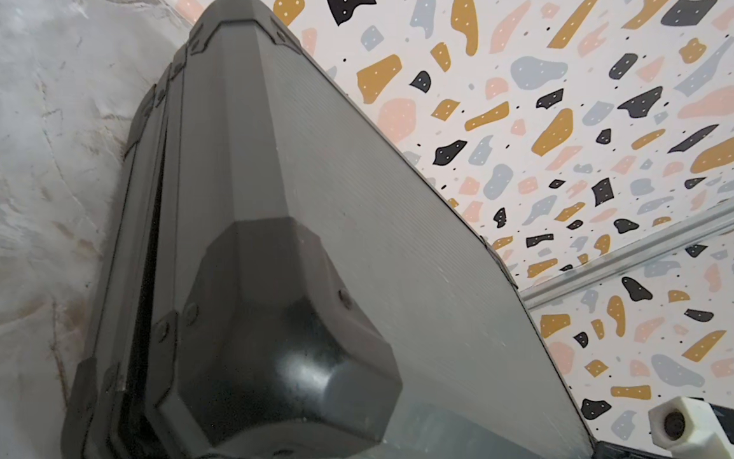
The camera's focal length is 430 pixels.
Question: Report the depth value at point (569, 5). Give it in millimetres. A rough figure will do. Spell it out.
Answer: five hundred seven millimetres

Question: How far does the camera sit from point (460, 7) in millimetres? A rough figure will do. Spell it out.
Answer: four hundred seventy-four millimetres

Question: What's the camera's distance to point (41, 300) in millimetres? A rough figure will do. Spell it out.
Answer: one hundred fifty-two millimetres

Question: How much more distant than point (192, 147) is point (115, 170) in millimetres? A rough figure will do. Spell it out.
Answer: sixty-three millimetres

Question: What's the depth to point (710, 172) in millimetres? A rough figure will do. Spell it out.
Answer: seven hundred sixty-five millimetres

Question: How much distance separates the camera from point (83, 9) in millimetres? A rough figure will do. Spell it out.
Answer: two hundred sixty-two millimetres

